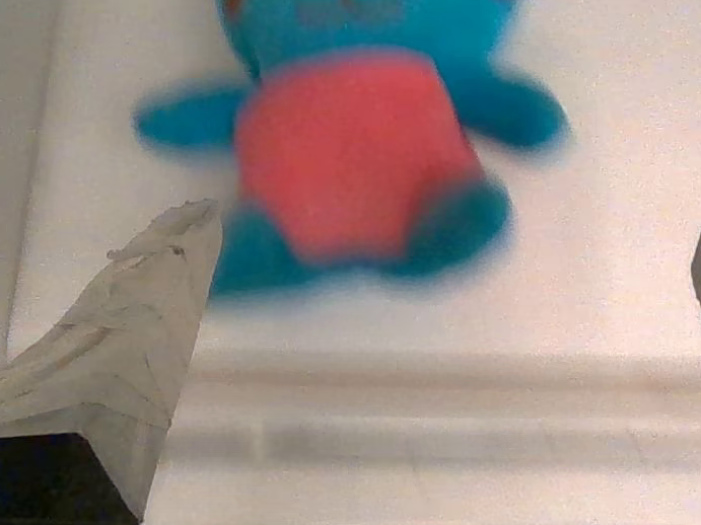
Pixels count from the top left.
> Depth estimate for the spot at pixel 378,377, please. Answer in cm.
26.1
> Distance of the spot at pixel 446,318 from the lens? Answer in cm.
26.4
> How much distance separates the camera from the spot at pixel 533,442? Answer in cm.
25.8
> What's the range from the camera to the spot at pixel 644,361? Answer in cm.
26.1
